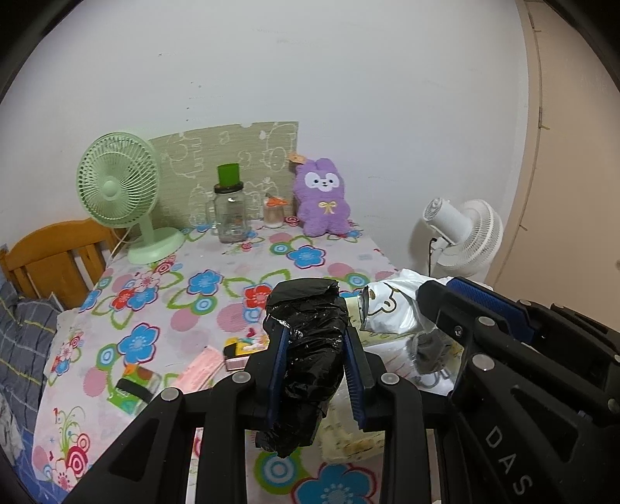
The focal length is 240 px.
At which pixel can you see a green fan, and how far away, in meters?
(116,190), 0.329 meters

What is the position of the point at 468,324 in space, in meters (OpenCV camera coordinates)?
(0.059, 0.020, 0.075)

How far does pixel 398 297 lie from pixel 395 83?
735 millimetres

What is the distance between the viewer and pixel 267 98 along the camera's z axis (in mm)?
496

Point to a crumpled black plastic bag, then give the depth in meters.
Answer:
(310, 306), 0.130 meters

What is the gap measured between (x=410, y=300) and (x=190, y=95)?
2.224 ft

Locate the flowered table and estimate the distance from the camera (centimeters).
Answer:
(217, 287), 41.6 centimeters

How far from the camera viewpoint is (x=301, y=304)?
13.2cm

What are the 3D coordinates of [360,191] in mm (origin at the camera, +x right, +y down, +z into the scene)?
(152, -249, 712)

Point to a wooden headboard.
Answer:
(50, 256)

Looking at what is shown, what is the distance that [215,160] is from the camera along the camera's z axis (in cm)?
56.0

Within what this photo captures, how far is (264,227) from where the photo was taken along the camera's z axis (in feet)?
2.071

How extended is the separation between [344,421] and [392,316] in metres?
0.094

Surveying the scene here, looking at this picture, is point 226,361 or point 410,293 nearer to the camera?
point 410,293

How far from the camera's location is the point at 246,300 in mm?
393

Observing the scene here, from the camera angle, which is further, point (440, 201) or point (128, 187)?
point (440, 201)

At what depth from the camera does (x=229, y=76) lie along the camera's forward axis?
43.3cm

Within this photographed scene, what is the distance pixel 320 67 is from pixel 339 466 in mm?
802

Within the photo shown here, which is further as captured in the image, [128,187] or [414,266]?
[414,266]

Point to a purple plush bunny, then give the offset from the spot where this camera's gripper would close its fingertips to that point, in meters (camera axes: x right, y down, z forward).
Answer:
[324,202], offset (0.029, -0.203, 0.436)

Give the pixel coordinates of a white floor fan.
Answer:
(461, 233)

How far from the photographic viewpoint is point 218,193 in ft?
1.593

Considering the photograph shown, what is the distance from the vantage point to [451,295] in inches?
3.65
